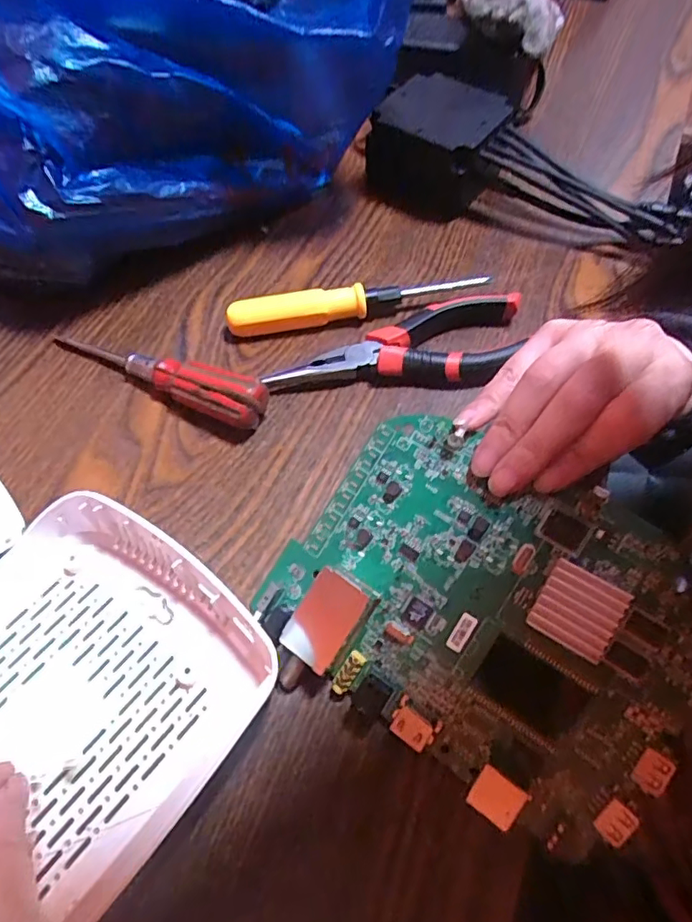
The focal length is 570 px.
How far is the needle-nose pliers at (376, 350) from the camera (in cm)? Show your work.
Edge pixels: (264, 377), (518, 350)
Real size across the view ≈ 14.5 cm
Size in the image = sqrt((518 - 264)^2 + (377 - 350)^2) = 255 px
Depth = focal length * real size / size in the image = 570 * 14.5 / 255 = 32.4 cm
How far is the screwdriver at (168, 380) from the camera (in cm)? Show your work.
Edge pixels: (54, 341), (266, 411)
Real size across the view ≈ 12.2 cm
Size in the image = sqrt((266 - 54)^2 + (411 - 341)^2) = 223 px
Depth = focal length * real size / size in the image = 570 * 12.2 / 223 = 31.2 cm
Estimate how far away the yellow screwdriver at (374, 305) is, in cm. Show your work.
Edge pixels: (224, 320), (489, 282)
Real size across the view ≈ 16.0 cm
Size in the image = sqrt((489 - 224)^2 + (320 - 282)^2) = 268 px
Depth = focal length * real size / size in the image = 570 * 16.0 / 268 = 34.0 cm
